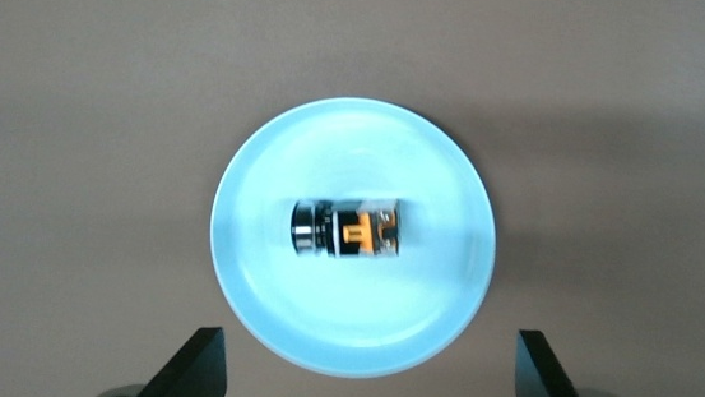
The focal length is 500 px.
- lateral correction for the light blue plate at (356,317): left
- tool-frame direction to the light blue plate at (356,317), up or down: down
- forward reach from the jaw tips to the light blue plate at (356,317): 174 mm
